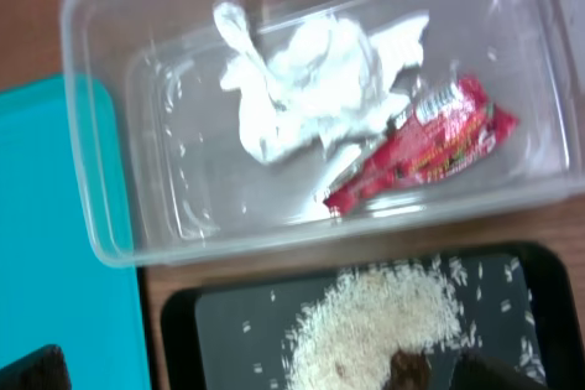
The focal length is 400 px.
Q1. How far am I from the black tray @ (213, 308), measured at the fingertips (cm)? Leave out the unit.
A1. 24.4

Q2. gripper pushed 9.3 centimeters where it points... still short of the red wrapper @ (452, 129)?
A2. yep

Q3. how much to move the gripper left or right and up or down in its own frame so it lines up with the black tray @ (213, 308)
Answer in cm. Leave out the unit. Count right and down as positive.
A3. [-3.8, 13.3]

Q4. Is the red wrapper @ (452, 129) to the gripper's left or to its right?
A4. right

